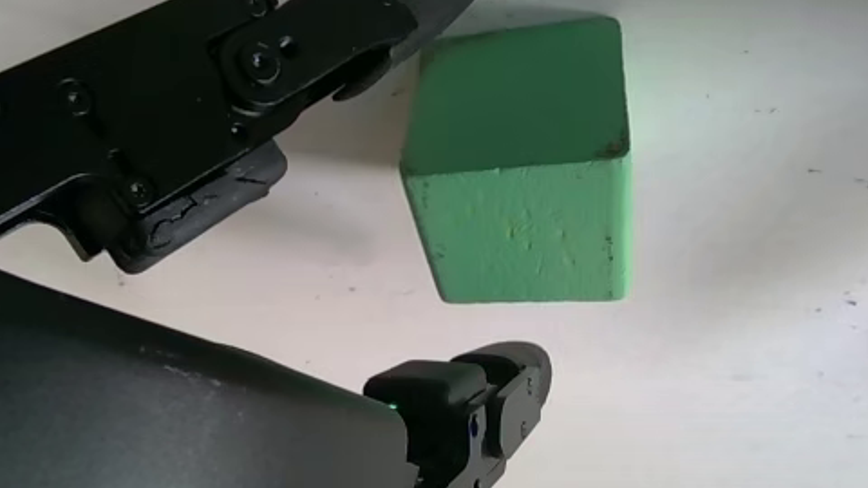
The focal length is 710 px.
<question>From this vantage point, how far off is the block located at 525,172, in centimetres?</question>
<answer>Estimated at 14.5 centimetres.</answer>
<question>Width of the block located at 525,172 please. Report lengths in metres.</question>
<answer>About 0.047 metres, judging by the image.</answer>
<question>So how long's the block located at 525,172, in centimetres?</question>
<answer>6.7 centimetres.</answer>
